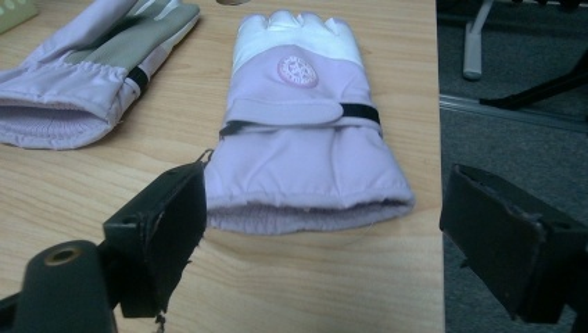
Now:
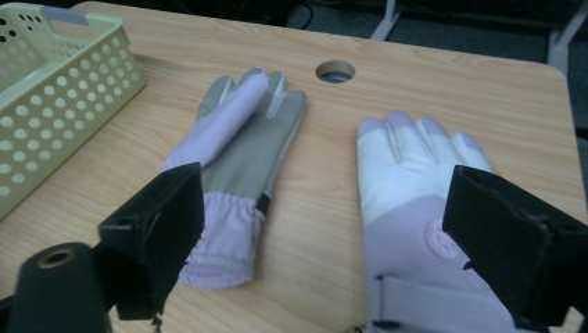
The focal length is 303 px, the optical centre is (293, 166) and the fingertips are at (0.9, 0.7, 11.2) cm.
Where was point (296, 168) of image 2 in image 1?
[182, 61]
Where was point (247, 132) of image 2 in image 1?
[130, 28]
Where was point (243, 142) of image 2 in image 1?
[123, 33]
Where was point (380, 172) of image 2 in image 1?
[248, 38]
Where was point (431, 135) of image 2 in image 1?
[306, 18]
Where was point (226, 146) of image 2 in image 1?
[105, 37]
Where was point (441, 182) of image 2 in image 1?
[302, 37]
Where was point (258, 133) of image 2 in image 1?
[141, 28]
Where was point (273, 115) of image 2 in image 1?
[161, 18]
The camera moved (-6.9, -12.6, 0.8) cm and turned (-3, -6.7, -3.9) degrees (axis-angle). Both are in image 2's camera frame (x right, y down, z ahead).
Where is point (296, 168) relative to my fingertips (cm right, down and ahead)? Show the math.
Same point in image 1: (182, 61)
Lens distortion: small
Without the rotation = (182, 61) rotated by (3, 6.7, 3.9) degrees = (227, 41)
Parallax in y = 41 - 168 = -127 px
Pixels from centre = 41 - 166 = -125 px
Depth = (focal length * move down - pixels from centre * move ahead) / parallax = (303 * (-12.6) - (-125) * 0.8) / (-127) = (-3817.8 - (-100)) / (-127) = -3717.8 / (-127) = 29.3 cm
Right of the camera = (x - centre x) * depth / focal length = (296 - 293) * 29.3 / 303 = 0.3 cm
Down from the camera = (y - centre y) * depth / focal length = (168 - 166) * 29.3 / 303 = 0.2 cm
Offset = (right, down, depth) - fingertips = (0.3, 0.2, 29.3) - (0.9, 0.7, 11.2) = (-0.6, -0.5, 18.1) cm
Between the fingers? no
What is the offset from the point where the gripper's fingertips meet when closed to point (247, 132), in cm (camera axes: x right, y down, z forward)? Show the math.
Same point in image 1: (130, 28)
Lens distortion: small
Without the rotation = (130, 28) rotated by (3, 6.7, 3.9) degrees = (179, 7)
Parallax in y = 7 - 132 = -125 px
Pixels from centre = 7 - 166 = -159 px
Depth = (focal length * move down - pixels from centre * move ahead) / parallax = (303 * (-12.6) - (-159) * 0.8) / (-125) = (-3817.8 - (-127.2)) / (-125) = -3690.6 / (-125) = 29.5 cm
Right of the camera = (x - centre x) * depth / focal length = (247 - 293) * 29.5 / 303 = -4.5 cm
Down from the camera = (y - centre y) * depth / focal length = (132 - 166) * 29.5 / 303 = -3.3 cm
Offset = (right, down, depth) - fingertips = (-4.5, -3.3, 29.5) - (0.9, 0.7, 11.2) = (-5.4, -4.0, 18.3) cm
Between the fingers? no
